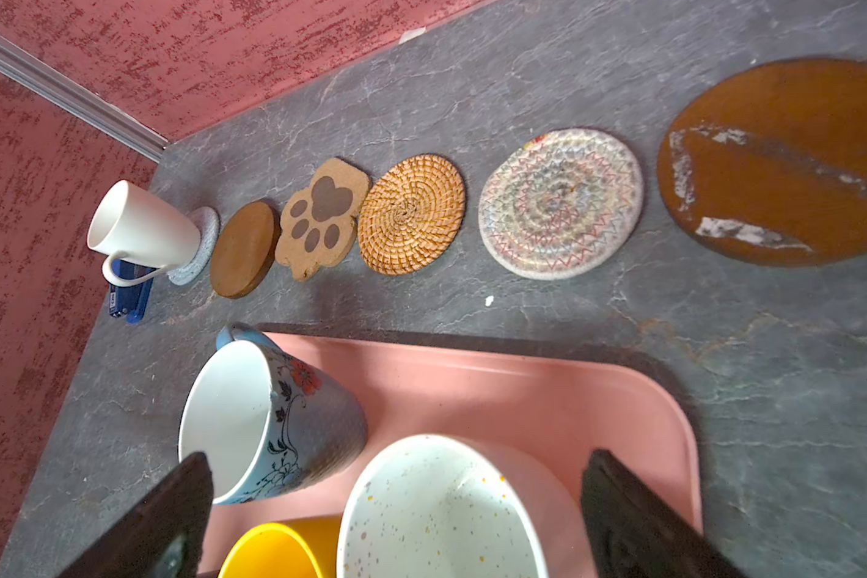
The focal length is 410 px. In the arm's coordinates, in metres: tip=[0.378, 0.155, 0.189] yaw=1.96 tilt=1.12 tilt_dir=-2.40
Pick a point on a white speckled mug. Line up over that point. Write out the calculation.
White speckled mug: pixel (445, 522)
Spot straight below the gripper: (515, 488)
Error right in the image ~ -0.071 m
Error up in the image ~ -0.012 m
Image right, in the arm's axes = (cos(yaw), sin(yaw)) = (cos(1.96), sin(1.96)) = (-0.379, 0.925)
Image up, in the arm's axes = (-sin(yaw), cos(yaw)) = (-0.925, -0.379)
Move = error right * image right + error up * image up = -0.071 * (-0.379, 0.925) + (-0.012) * (-0.925, -0.379) = (0.038, -0.061) m
New position = tip + move = (0.378, 0.155) + (0.038, -0.061) = (0.416, 0.094) m
Distance to move = sqrt(0.038**2 + (-0.061)**2) = 0.072 m
Lined up to begin with (within 0.02 m)? 0.072 >= 0.02, so no
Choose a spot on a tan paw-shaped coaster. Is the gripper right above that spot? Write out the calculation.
Tan paw-shaped coaster: pixel (319, 218)
Spot straight below the gripper: (515, 488)
Error right in the image ~ -0.193 m
Error up in the image ~ 0.230 m
Image right, in the arm's axes = (cos(yaw), sin(yaw)) = (cos(1.96), sin(1.96)) = (-0.379, 0.925)
Image up, in the arm's axes = (-sin(yaw), cos(yaw)) = (-0.925, -0.379)
Move = error right * image right + error up * image up = -0.193 * (-0.379, 0.925) + 0.230 * (-0.925, -0.379) = (-0.140, -0.266) m
New position = tip + move = (0.378, 0.155) + (-0.140, -0.266) = (0.238, -0.111) m
Distance to move = sqrt((-0.140)**2 + (-0.266)**2) = 0.301 m
Lined up (within 0.02 m)? 0.301 >= 0.02, so no
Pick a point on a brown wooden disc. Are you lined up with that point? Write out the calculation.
Brown wooden disc: pixel (245, 250)
Spot straight below the gripper: (515, 488)
Error right in the image ~ -0.301 m
Error up in the image ~ 0.229 m
Image right, in the arm's axes = (cos(yaw), sin(yaw)) = (cos(1.96), sin(1.96)) = (-0.379, 0.925)
Image up, in the arm's axes = (-sin(yaw), cos(yaw)) = (-0.925, -0.379)
Move = error right * image right + error up * image up = -0.301 * (-0.379, 0.925) + 0.229 * (-0.925, -0.379) = (-0.098, -0.365) m
New position = tip + move = (0.378, 0.155) + (-0.098, -0.365) = (0.280, -0.210) m
Distance to move = sqrt((-0.098)**2 + (-0.365)**2) = 0.378 m
Lined up (within 0.02 m)? 0.378 >= 0.02, so no
